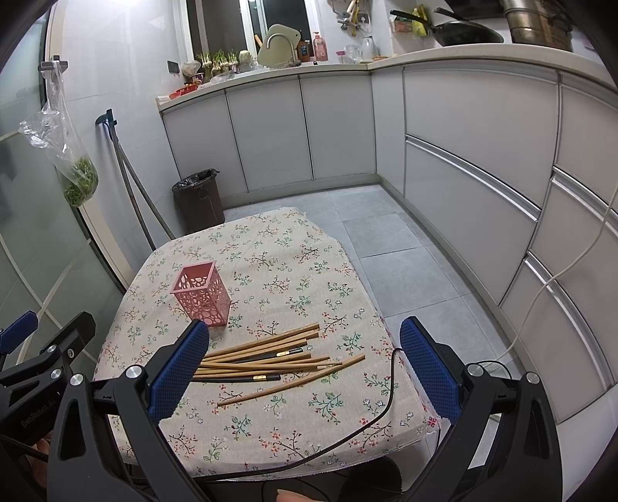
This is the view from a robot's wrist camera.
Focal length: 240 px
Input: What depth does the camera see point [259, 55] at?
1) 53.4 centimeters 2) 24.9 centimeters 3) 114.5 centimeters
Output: 3
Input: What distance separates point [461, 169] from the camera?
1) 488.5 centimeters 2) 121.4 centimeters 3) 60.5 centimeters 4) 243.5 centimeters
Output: 3
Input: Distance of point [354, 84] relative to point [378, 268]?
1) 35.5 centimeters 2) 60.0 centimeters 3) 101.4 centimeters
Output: 3
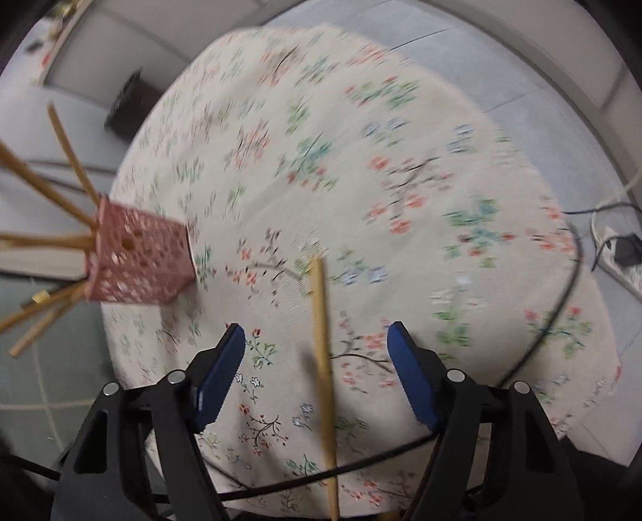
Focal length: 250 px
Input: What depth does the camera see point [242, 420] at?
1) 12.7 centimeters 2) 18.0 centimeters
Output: 2
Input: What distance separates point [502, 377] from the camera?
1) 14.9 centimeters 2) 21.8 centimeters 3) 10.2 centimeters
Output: 3
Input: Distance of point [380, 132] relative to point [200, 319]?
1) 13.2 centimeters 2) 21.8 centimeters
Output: 2
